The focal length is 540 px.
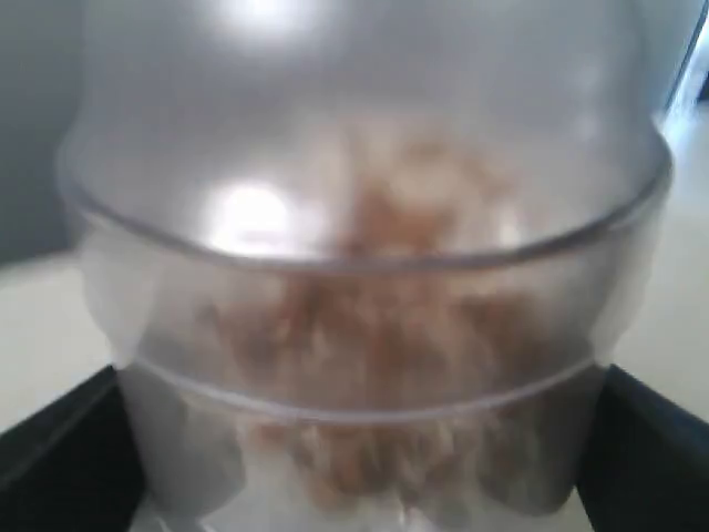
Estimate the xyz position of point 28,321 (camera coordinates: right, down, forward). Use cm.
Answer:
(-23.7, 5.9, 40.3)

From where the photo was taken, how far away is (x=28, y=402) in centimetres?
33.8

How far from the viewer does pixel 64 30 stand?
0.673m

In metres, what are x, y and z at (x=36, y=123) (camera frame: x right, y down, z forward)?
(-0.406, -0.151, 0.706)

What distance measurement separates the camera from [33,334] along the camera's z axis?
15.48 inches

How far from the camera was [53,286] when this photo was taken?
17.53 inches

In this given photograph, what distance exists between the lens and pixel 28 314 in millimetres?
411

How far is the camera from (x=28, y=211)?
75.5cm

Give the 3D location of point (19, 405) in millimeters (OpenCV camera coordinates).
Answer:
(-203, 100, 336)

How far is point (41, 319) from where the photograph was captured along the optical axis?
0.408 m

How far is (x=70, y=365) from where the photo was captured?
0.369 m

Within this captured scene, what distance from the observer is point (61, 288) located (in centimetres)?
44.4
